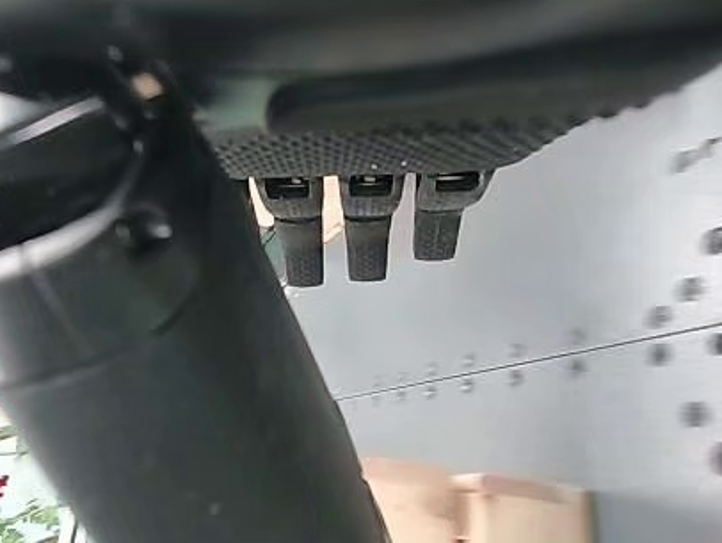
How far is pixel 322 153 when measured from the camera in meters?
0.080

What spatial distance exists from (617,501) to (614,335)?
80mm

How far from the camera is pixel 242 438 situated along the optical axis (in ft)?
0.196

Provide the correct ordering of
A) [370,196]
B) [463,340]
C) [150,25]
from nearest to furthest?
[150,25] < [370,196] < [463,340]

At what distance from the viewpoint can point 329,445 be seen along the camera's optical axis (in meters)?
0.072

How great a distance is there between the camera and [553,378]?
31.8 centimetres

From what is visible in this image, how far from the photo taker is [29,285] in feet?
0.155

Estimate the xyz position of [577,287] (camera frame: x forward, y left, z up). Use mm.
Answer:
(322, -118, -9)

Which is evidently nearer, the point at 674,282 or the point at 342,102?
the point at 342,102

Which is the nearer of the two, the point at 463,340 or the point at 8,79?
the point at 8,79

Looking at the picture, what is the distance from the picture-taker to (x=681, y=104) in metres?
0.297

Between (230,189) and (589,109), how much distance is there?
0.039m

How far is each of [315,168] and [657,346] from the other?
23.7 cm

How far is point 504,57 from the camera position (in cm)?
5.3

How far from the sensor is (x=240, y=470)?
0.060m

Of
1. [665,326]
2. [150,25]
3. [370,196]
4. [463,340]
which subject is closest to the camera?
[150,25]

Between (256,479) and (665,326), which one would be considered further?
(665,326)

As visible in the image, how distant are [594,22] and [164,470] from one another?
0.194ft

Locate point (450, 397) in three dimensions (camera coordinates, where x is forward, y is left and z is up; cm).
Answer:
(39.8, -6.4, -9.0)

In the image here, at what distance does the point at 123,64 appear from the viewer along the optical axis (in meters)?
0.049

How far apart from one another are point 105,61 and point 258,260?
2.5cm

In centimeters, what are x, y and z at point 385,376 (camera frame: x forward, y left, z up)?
(49.3, -2.1, -9.3)

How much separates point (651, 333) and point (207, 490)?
262 millimetres
